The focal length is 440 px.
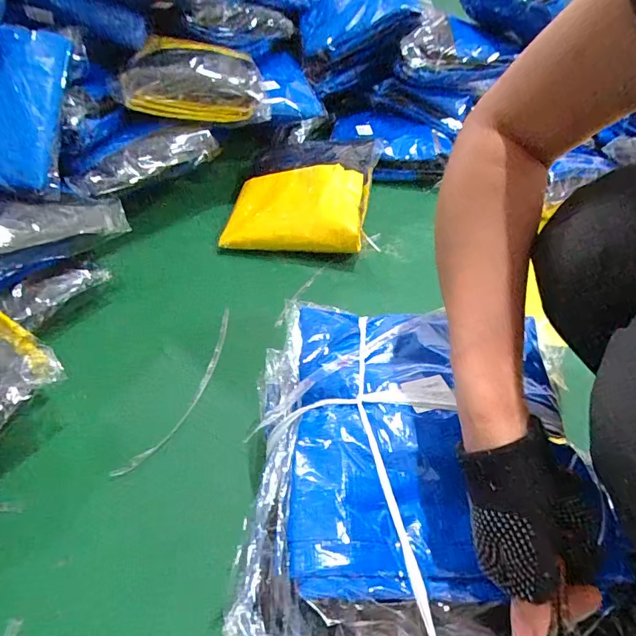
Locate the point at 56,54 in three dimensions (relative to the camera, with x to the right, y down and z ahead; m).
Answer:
(-0.376, -0.378, 0.639)

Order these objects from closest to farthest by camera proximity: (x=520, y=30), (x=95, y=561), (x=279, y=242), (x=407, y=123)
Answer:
(x=95, y=561), (x=279, y=242), (x=520, y=30), (x=407, y=123)

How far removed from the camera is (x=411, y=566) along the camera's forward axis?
28.7 cm

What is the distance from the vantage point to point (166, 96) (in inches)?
29.84

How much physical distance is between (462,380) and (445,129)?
889 mm

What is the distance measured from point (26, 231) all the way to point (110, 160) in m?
0.207

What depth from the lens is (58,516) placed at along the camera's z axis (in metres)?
0.479

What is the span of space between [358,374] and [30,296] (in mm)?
490

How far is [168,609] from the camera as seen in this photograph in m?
0.427

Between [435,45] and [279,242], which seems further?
[435,45]

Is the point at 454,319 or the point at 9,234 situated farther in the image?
the point at 9,234

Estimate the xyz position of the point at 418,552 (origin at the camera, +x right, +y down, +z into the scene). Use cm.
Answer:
(6.6, 15.4, 29.2)

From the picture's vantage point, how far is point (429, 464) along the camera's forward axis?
0.326 m

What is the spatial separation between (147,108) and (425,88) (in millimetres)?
560

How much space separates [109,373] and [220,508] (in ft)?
0.823

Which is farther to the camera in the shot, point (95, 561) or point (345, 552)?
point (95, 561)

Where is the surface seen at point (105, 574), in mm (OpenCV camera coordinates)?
(-212, 257, 444)

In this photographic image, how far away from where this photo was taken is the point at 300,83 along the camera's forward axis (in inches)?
37.39

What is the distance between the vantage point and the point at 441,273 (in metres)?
0.314

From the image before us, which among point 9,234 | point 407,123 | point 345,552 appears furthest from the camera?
point 407,123

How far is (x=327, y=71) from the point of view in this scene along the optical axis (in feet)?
3.319

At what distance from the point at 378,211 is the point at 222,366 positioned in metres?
0.473

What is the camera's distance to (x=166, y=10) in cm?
80.9
